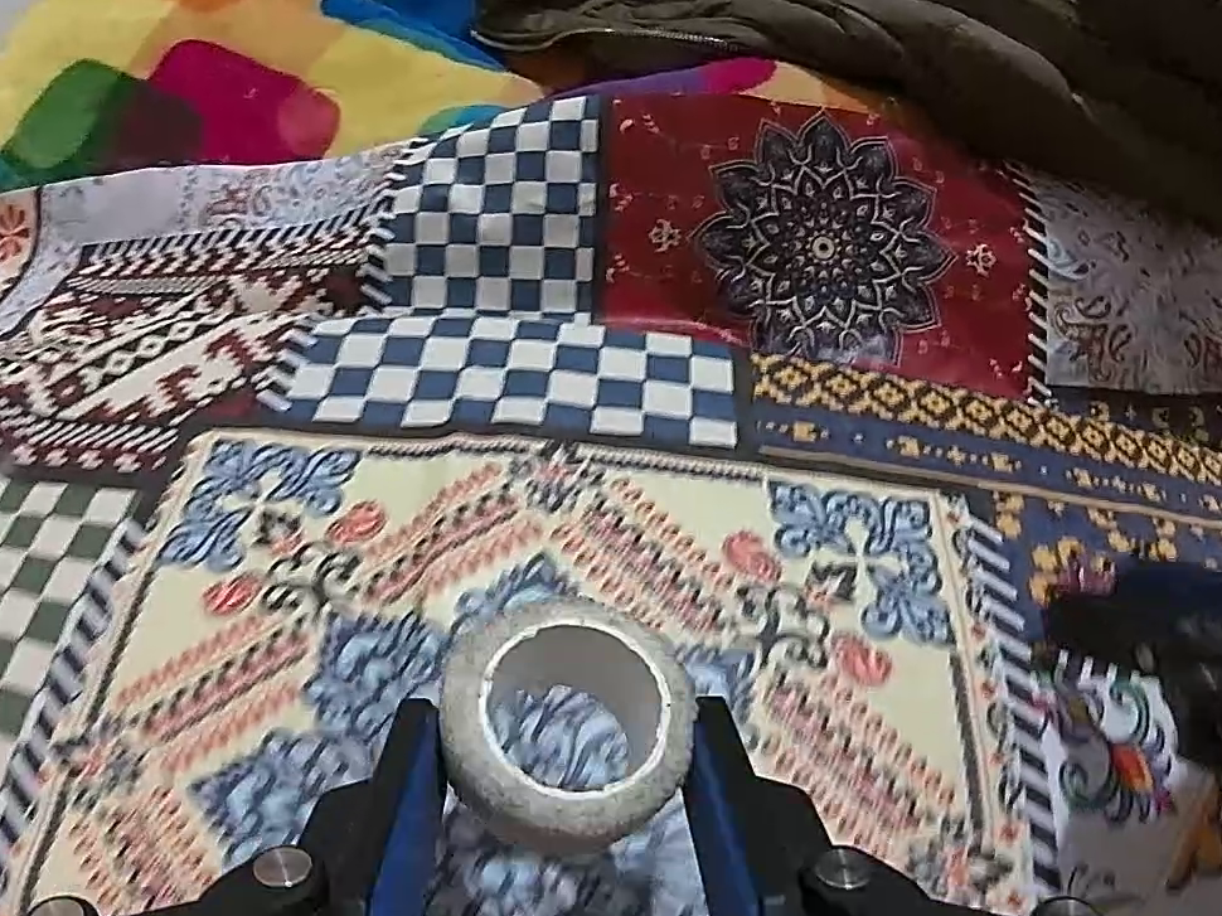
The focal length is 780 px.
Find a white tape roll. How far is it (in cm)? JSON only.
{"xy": [547, 645], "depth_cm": 12.2}
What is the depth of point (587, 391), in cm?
23.8
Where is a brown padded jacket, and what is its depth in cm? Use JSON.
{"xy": [1071, 8], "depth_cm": 23.1}
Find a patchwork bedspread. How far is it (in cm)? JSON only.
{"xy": [77, 542], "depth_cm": 19.9}
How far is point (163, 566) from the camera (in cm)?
19.5
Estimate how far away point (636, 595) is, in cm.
19.2
